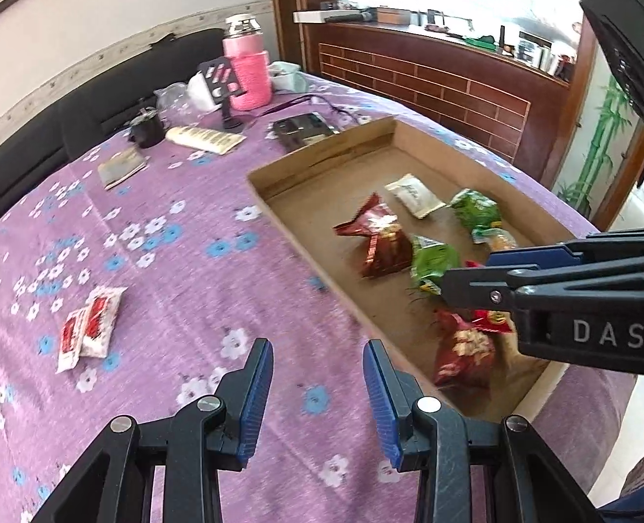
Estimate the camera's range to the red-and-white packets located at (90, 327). 20.5 cm
